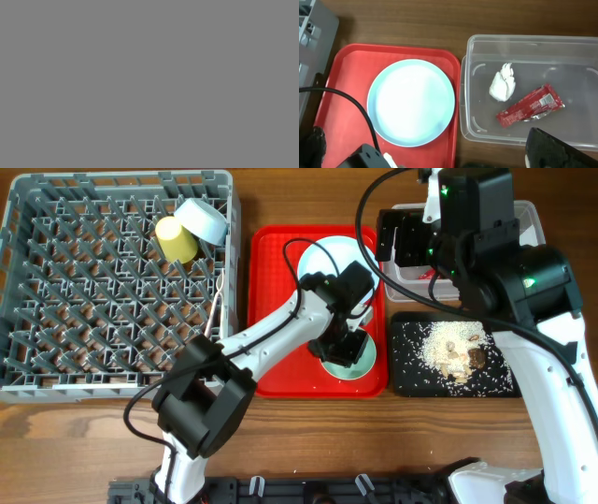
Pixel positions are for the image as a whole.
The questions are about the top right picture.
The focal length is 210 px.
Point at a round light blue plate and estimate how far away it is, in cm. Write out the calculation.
Location: (411, 101)
Opposite edges: (371, 121), (451, 84)
Size in pixels = sqrt((451 - 371)^2 + (121 - 84)^2) = 88 px
Physical size ≈ 18.4 cm
Distance from the camera = focal length * physical size / size in pixels = 210 * 18.4 / 88 = 43.9 cm
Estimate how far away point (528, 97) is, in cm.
42.2
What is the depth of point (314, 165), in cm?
8.6
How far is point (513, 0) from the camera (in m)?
0.54
